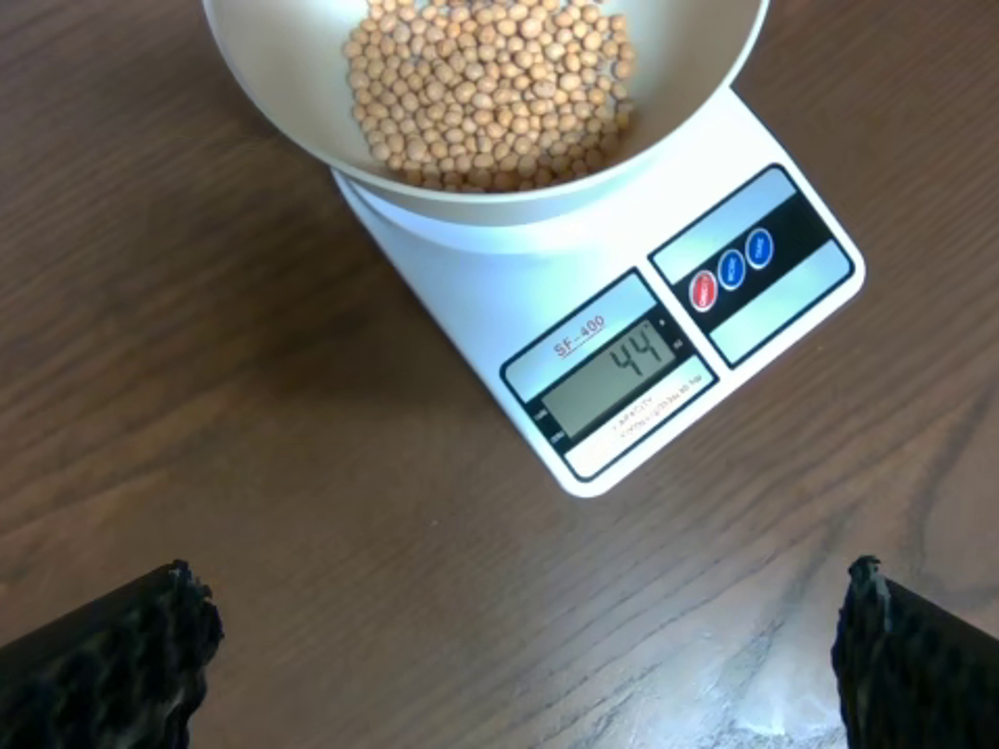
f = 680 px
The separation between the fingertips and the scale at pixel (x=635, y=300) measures 18.1 centimetres.
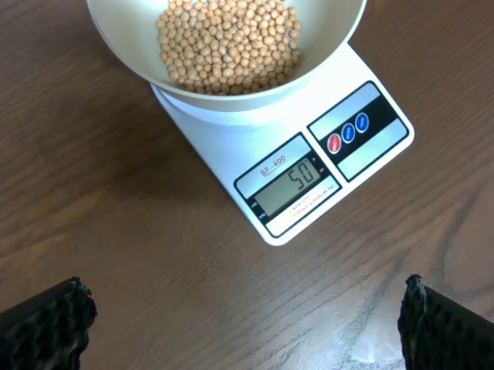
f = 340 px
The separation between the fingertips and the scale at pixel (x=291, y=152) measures 17.8 centimetres.
